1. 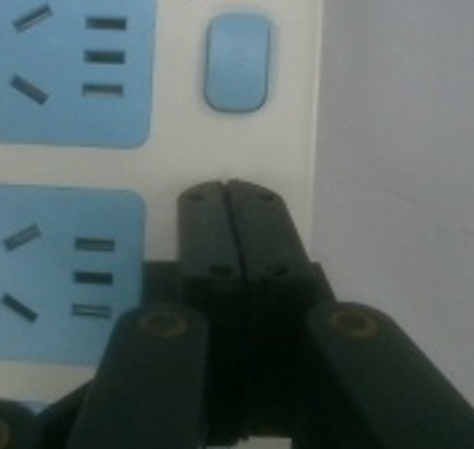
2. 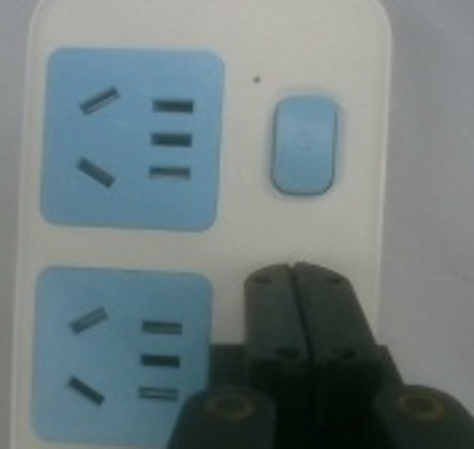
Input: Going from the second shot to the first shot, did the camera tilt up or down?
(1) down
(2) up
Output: 1
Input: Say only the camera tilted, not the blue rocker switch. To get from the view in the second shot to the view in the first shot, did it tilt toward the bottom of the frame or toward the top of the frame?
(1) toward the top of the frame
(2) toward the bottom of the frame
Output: 2
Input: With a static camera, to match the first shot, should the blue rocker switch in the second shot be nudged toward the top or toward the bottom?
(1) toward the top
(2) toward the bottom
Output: 1
